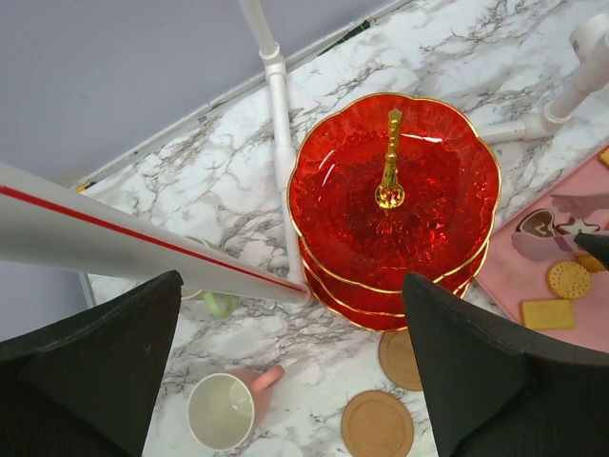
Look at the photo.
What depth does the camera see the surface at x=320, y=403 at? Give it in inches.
19.4 inches.
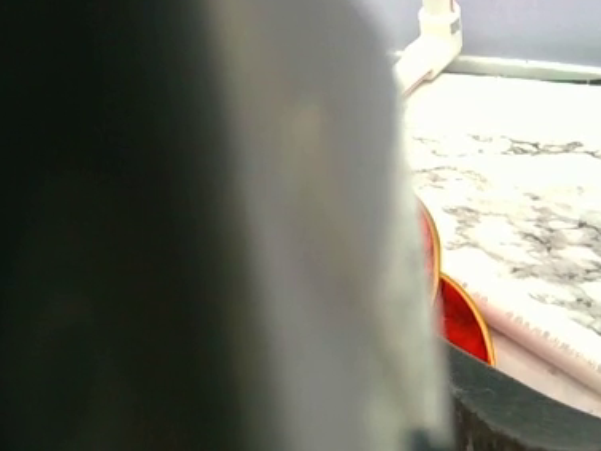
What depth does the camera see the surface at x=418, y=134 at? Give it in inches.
19.6 inches.
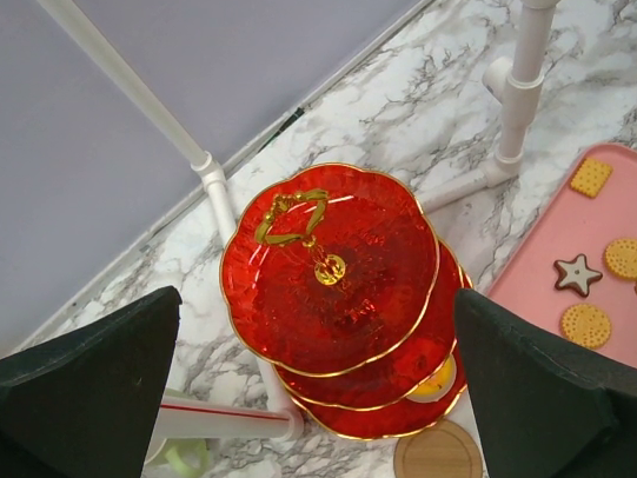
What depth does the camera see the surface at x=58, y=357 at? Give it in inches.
3.6 inches.
